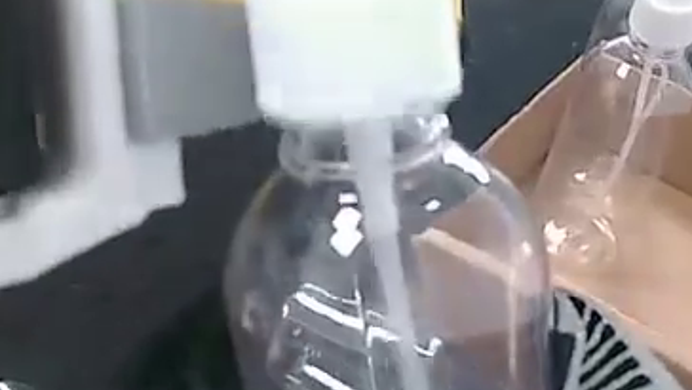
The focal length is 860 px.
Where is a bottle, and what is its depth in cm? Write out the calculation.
Location: (634, 80)
Endpoints: (576, 71), (691, 105)
Apparent span = √((691 - 576)² + (105 - 71)²) = 120 px
True span ≈ 4.5 cm
Depth = focal length · true span / apparent span = 860 · 4.5 / 120 = 32.2 cm
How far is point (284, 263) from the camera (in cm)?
9.7
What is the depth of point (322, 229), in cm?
9.4
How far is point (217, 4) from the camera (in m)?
0.096
